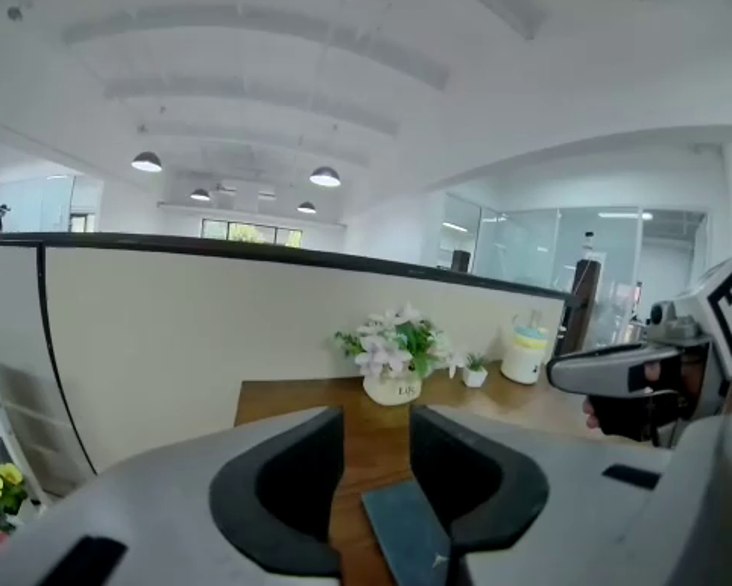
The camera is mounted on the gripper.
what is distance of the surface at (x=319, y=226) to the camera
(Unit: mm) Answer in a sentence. The depth of the surface at (x=319, y=226) is 5717 millimeters.
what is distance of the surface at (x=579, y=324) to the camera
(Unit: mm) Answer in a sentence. The depth of the surface at (x=579, y=324) is 1175 millimeters.
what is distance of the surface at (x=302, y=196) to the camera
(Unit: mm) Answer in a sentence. The depth of the surface at (x=302, y=196) is 5545 millimeters.
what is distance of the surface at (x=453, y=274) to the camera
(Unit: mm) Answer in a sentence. The depth of the surface at (x=453, y=274) is 625 millimeters.
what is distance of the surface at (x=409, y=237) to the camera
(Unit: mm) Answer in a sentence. The depth of the surface at (x=409, y=237) is 3550 millimeters.
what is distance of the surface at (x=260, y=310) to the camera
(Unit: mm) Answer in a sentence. The depth of the surface at (x=260, y=310) is 433 millimeters.
